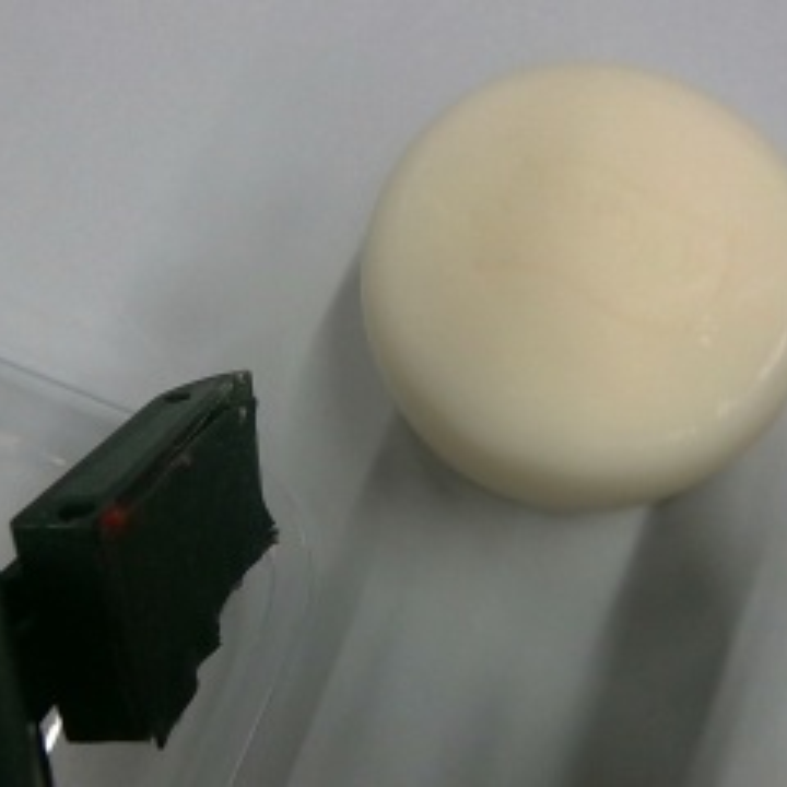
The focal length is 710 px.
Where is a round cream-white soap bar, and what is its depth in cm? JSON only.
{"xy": [595, 277], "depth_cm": 9.4}
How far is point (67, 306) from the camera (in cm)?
13.7
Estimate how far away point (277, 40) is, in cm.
15.0
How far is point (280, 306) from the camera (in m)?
0.14
